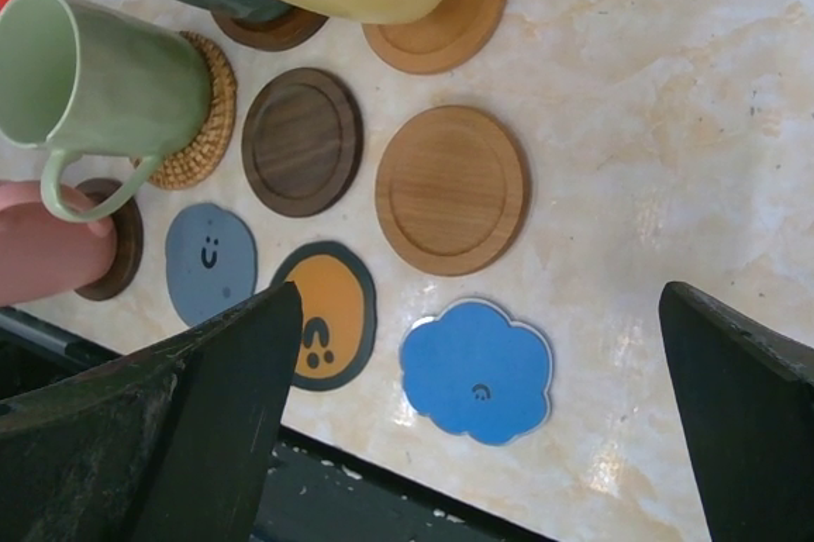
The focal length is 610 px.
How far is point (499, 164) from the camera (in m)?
0.31
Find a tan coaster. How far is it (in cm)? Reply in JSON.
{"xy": [427, 45], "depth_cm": 33.0}
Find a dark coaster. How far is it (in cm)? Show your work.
Position in the image: (303, 127)
Opposite edges: (302, 69), (302, 216)
Apparent size = 216 - 69 = 147 px
Real size ≈ 8.8 cm
Depth = focal length · real size / apparent size = 610 · 8.8 / 147 = 36.5 cm
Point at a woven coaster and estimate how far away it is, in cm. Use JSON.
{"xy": [190, 165], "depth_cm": 40.1}
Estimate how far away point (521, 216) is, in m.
0.30
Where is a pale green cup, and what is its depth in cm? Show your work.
Position in the image: (95, 76)
Opposite edges: (21, 145), (149, 24)
Apparent size = √((149 - 21)² + (145 - 24)²) = 176 px
Real size ≈ 9.7 cm
Depth = focal length · real size / apparent size = 610 · 9.7 / 176 = 33.6 cm
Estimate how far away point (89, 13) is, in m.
0.32
